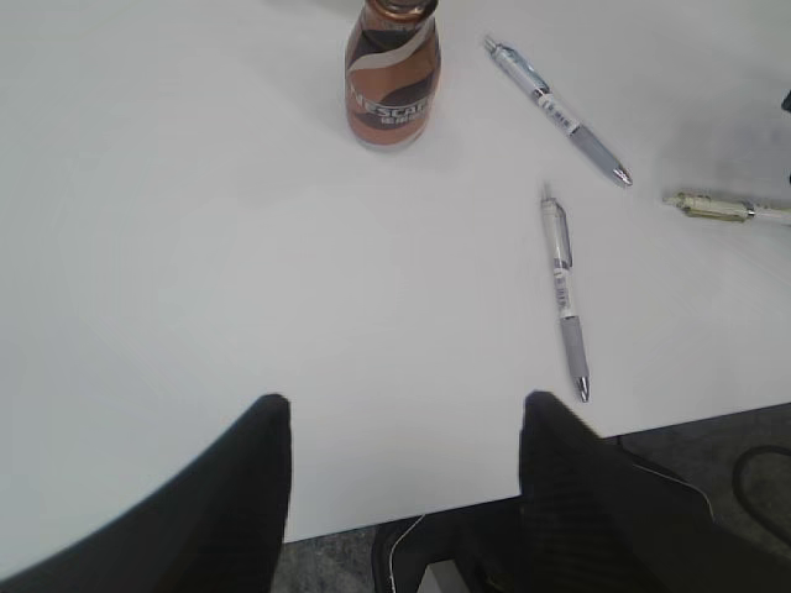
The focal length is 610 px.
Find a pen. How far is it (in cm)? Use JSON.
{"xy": [507, 56], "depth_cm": 44.3}
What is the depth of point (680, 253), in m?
0.427
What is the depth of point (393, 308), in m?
0.402
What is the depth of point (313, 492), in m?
0.374
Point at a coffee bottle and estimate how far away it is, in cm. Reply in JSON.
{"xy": [393, 43], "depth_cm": 31.6}
